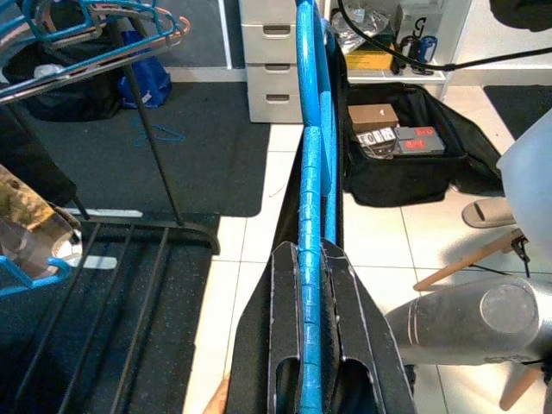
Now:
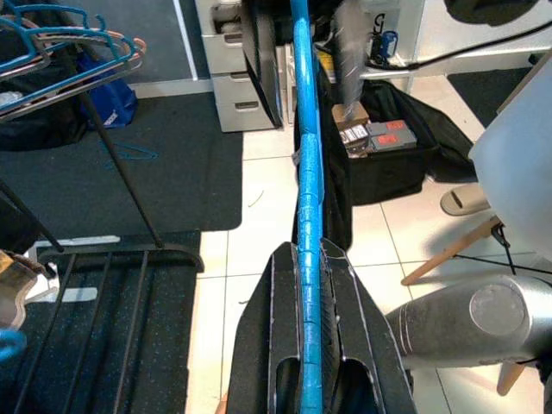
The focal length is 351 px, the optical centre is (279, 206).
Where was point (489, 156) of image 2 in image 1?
[518, 166]
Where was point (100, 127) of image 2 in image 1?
[140, 103]
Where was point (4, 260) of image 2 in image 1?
[46, 210]
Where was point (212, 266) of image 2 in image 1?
[228, 250]
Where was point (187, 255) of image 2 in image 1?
[205, 237]
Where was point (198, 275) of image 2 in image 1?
[214, 257]
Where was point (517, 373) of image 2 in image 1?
[523, 389]
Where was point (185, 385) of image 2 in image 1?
[190, 359]
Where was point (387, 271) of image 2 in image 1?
[401, 274]
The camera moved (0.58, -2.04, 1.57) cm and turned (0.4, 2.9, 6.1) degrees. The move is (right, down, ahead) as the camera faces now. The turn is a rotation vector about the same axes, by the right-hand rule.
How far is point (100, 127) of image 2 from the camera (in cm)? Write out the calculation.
Match in image 1: (140, 103)
Lens distortion: small
Without the rotation = (140, 103) rotated by (-0.4, -2.9, -6.1) degrees = (109, 120)
Shift in x = 109 - 100 = 9 px, too small to triangulate
Depth: about 64.7 cm
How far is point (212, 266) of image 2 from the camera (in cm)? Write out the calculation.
Match in image 1: (228, 250)
Lens distortion: small
Without the rotation = (228, 250) rotated by (-0.4, -2.9, -6.1) degrees = (215, 259)
Shift in y = 259 - 266 = -7 px, too small to triangulate
Depth: about 114.3 cm
